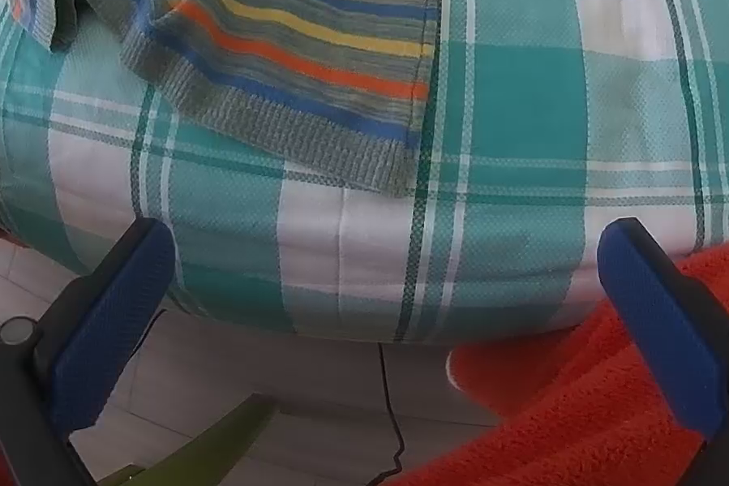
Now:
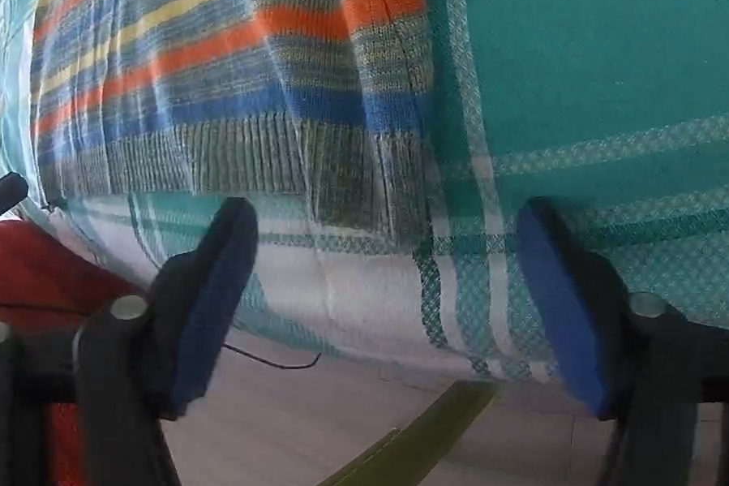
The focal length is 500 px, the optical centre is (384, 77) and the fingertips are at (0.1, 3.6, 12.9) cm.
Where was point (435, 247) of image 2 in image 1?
[428, 195]
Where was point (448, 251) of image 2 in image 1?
[435, 197]
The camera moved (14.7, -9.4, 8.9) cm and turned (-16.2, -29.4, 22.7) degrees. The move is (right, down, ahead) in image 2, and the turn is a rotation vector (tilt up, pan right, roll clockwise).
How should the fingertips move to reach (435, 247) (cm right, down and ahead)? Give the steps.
Same point in image 1: (428, 195)
Lens distortion: small
Without the rotation = (428, 195) rotated by (16.2, 29.4, -22.7) degrees = (741, -28)
Shift in x = 741 - 435 = 306 px
Pixels from centre = 741 - 384 = 357 px
Depth = (focal length × move right - pixels from centre × move ahead) / shift = (500 × 14.7 - 357 × 8.9) / 306 = (7350 - 3177.3) / 306 = 4172.7 / 306 = 13.6 cm
Right of the camera ≈ 1.4 cm
Down from the camera ≈ 4.8 cm
From the fingertips = (right, down, depth) - fingertips = (1.4, 4.8, 13.6) - (0.1, 3.6, 12.9) = (1.3, 1.2, 0.7) cm
Between the fingers? maybe
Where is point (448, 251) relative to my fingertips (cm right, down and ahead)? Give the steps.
Same point in image 1: (435, 197)
Lens distortion: small
Without the rotation = (435, 197) rotated by (16.2, 29.4, -22.7) degrees = (751, -29)
Shift in x = 751 - 448 = 303 px
Pixels from centre = 751 - 384 = 367 px
Depth = (focal length × move right - pixels from centre × move ahead) / shift = (500 × 14.7 - 367 × 8.9) / 303 = (7350 - 3266.3) / 303 = 4083.7 / 303 = 13.5 cm
Right of the camera ≈ 1.8 cm
Down from the camera ≈ 4.9 cm
From the fingertips = (right, down, depth) - fingertips = (1.8, 4.9, 13.5) - (0.1, 3.6, 12.9) = (1.7, 1.3, 0.6) cm
Between the fingers? maybe
